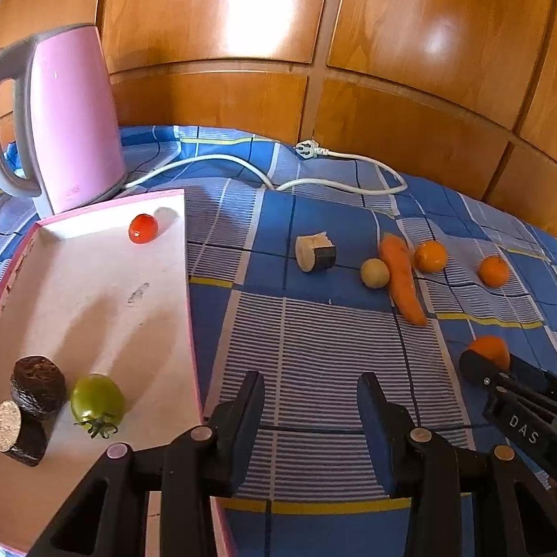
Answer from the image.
From the image, the width of the small yellowish round fruit at [375, 274] is estimated at 2.6 centimetres.
Seen from the camera, the carrot at [393, 250] lies at a depth of 26.2 centimetres.
The pink board at [86, 299] is at a depth of 18.2 centimetres.
The small yellowish round fruit at [375, 274] has a depth from the camera of 24.4 centimetres.
The red tomato at [143, 227] is at a depth of 22.3 centimetres.
